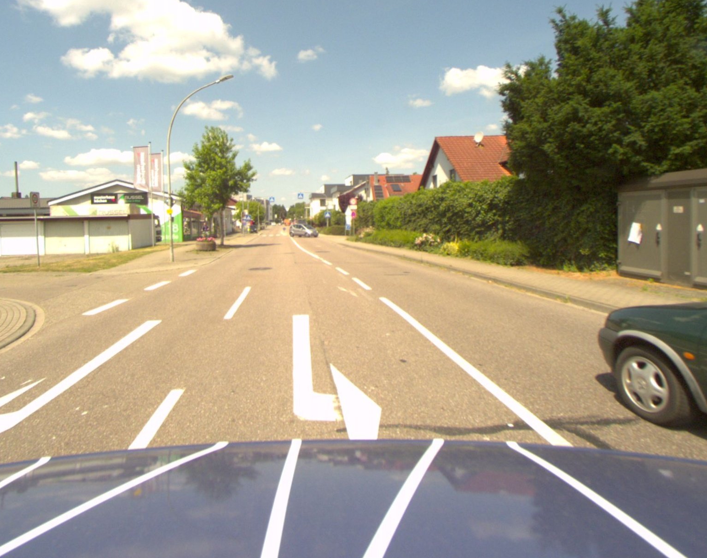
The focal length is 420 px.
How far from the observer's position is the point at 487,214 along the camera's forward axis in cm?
1581

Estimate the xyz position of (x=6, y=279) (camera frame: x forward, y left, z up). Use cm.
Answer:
(1364, 1255, -9)

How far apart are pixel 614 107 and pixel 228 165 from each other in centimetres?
2268

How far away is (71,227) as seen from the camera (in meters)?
24.2

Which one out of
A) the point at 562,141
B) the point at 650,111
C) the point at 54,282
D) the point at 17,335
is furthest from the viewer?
the point at 54,282

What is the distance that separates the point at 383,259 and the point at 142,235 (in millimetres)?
17356

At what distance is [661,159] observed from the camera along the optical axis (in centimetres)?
924

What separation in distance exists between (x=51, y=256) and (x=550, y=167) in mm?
27657

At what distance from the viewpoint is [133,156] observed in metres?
25.8

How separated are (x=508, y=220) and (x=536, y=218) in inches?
64.0

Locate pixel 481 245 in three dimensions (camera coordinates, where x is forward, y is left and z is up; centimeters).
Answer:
(1605, -454, 130)

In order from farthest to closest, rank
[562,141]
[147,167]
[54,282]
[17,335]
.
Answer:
1. [147,167]
2. [54,282]
3. [562,141]
4. [17,335]

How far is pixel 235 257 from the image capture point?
20967 mm

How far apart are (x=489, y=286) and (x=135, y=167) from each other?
2465 cm

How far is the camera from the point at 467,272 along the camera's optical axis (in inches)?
531

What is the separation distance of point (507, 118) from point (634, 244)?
465 centimetres

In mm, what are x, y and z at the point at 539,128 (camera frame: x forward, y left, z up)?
(10170, -4285, 3570)

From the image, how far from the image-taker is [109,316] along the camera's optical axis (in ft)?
25.0

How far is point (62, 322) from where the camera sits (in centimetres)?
731

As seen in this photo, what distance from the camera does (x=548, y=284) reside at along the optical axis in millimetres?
10919

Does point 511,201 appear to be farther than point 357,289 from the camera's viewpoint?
Yes

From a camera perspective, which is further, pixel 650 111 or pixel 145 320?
pixel 650 111

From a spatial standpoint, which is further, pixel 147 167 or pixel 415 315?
pixel 147 167
